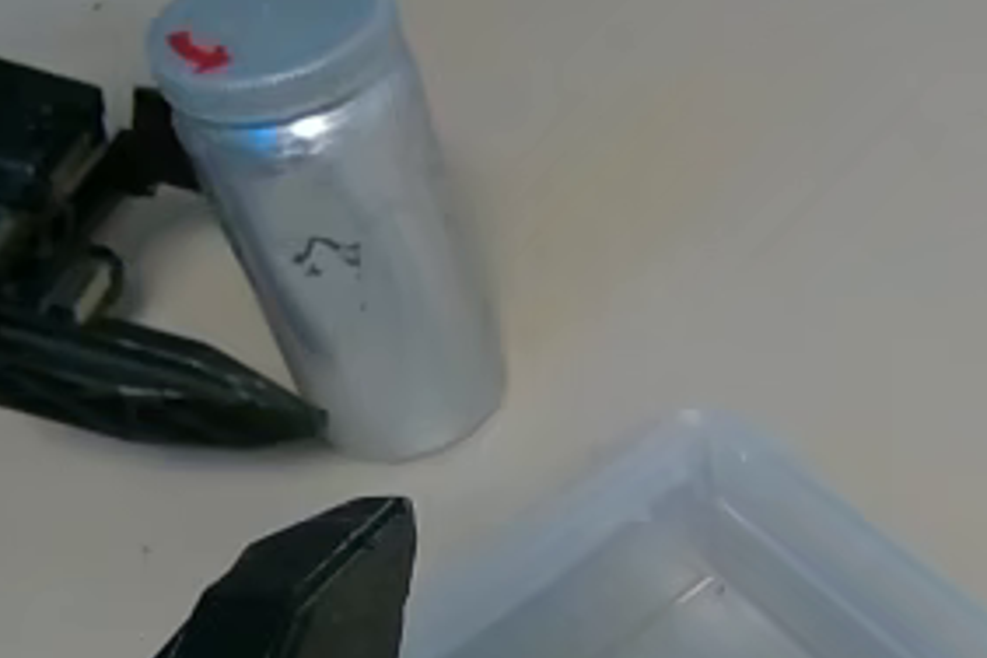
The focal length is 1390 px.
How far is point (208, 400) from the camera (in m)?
0.334
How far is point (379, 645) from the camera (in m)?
0.113
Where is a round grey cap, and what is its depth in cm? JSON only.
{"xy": [278, 36], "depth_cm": 28.5}
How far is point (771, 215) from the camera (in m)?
0.417
